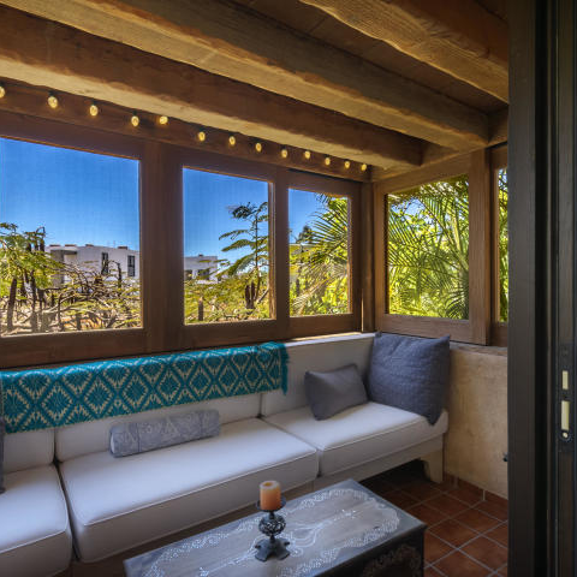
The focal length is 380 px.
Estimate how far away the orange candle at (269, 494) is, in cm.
133.5
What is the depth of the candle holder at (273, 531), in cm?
133.4
